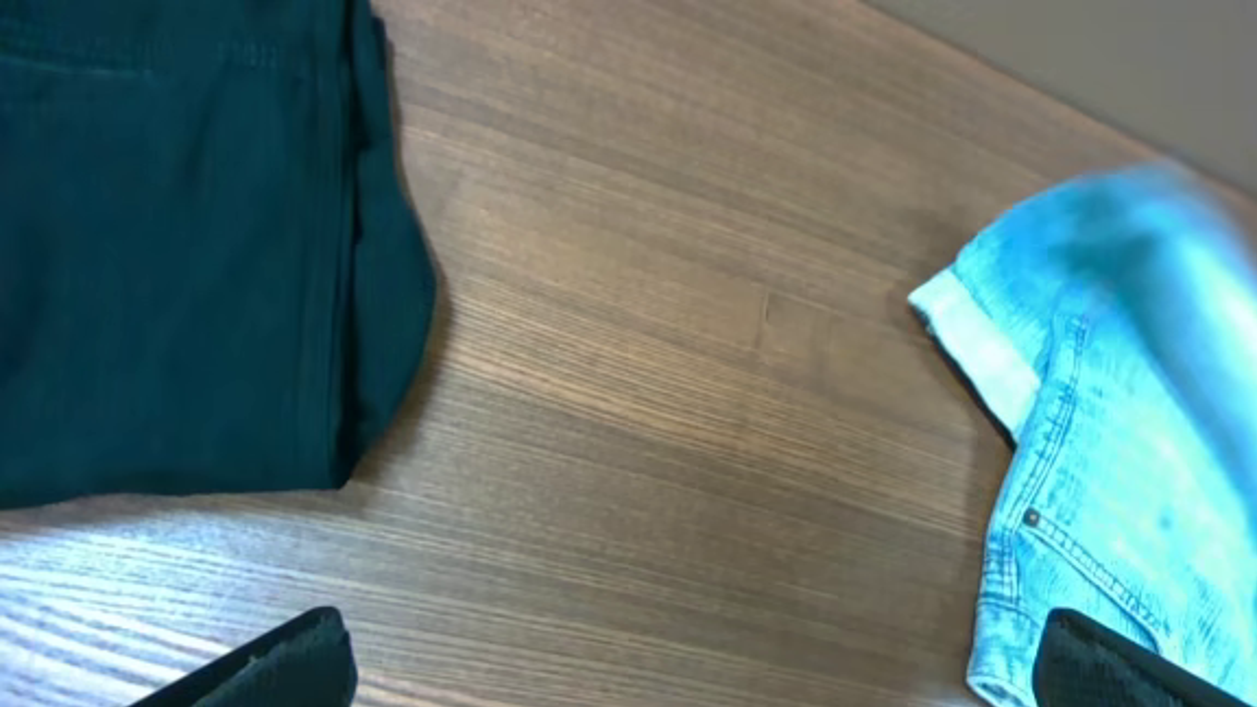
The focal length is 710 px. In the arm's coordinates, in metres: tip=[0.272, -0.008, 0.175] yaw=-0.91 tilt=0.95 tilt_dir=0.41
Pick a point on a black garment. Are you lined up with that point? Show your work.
Black garment: at (214, 269)
Going straight down, the gripper lands at: (524, 699)
Error right in the image ≈ -0.125 m
Error up in the image ≈ 0.131 m
Image right, in the arm's axes = (cos(yaw), sin(yaw)) = (cos(-0.91), sin(-0.91)) = (0.614, -0.790)
Image up, in the arm's axes = (-sin(yaw), cos(yaw)) = (0.790, 0.614)
Move = error right * image right + error up * image up = -0.125 * (0.614, -0.790) + 0.131 * (0.790, 0.614) = (0.027, 0.179) m
Target = tip + move = (0.272, -0.008) + (0.027, 0.179) = (0.299, 0.171) m
Length of the move = sqrt(0.027^2 + 0.179^2) = 0.181 m
Lined up (within 0.02 m)? 0.181 >= 0.02, so no
